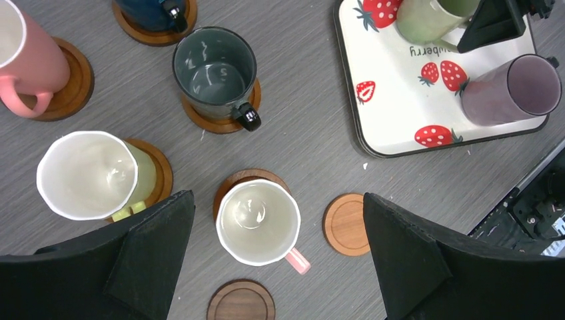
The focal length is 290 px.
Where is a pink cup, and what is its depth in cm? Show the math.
Position in the image: (34, 65)
Endpoints: (34, 22), (34, 117)
Size in pixels = 117 - 22 = 95 px
Physical size ≈ 9.3 cm
Distance = focal length * physical size / size in pixels = 290 * 9.3 / 95 = 28.4 cm
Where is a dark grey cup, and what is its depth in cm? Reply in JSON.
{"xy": [214, 63], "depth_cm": 38.6}
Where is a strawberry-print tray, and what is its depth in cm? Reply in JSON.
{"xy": [406, 77], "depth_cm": 45.8}
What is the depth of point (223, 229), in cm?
29.1
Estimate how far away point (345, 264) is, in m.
0.416
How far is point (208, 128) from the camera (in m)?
0.389
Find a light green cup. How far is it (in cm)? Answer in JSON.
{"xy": [430, 18], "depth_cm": 40.8}
